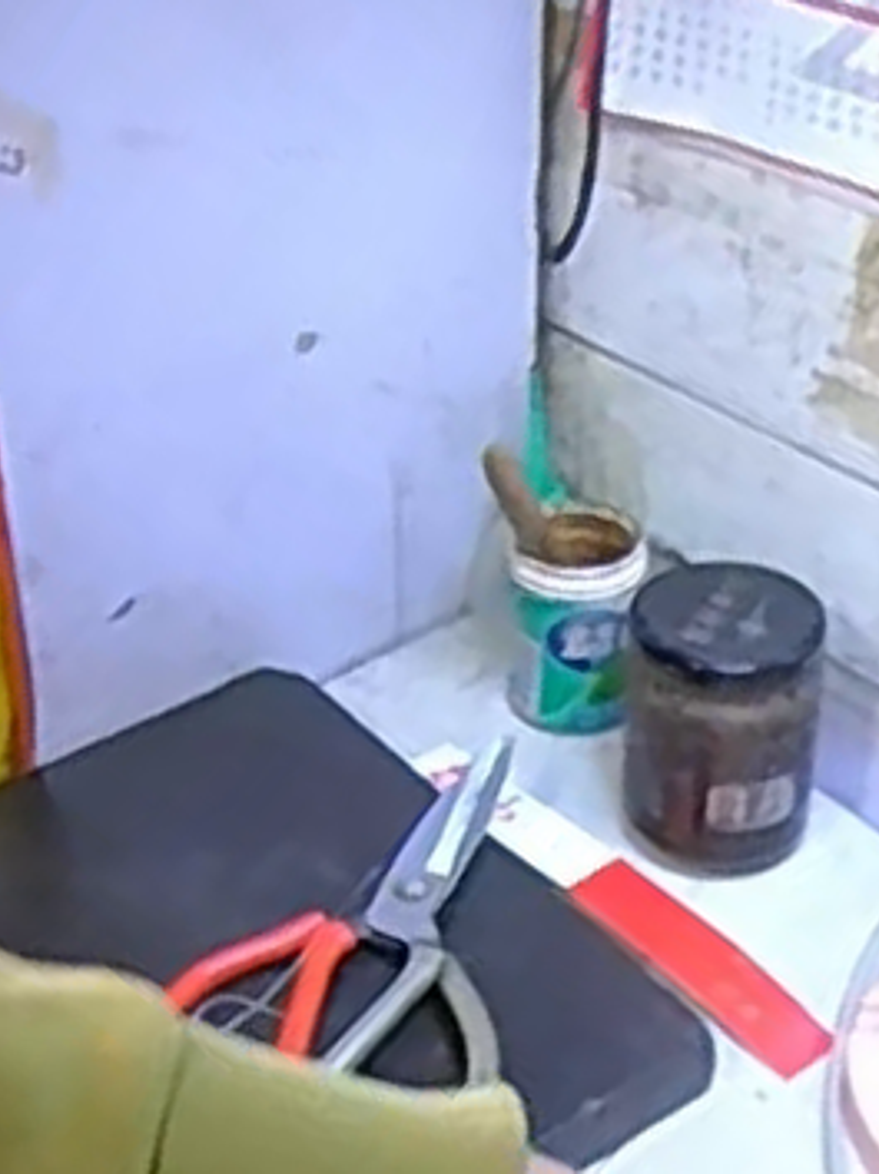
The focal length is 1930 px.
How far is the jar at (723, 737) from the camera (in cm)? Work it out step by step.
Edge pixels: (727, 561), (717, 877)
Physical span ≈ 11.3 cm
Span in the image = √((727 − 717)² + (877 − 561)²) = 316 px
Distance = focal length × physical span ÷ span in the image = 1930 × 11.3 ÷ 316 = 69.0 cm
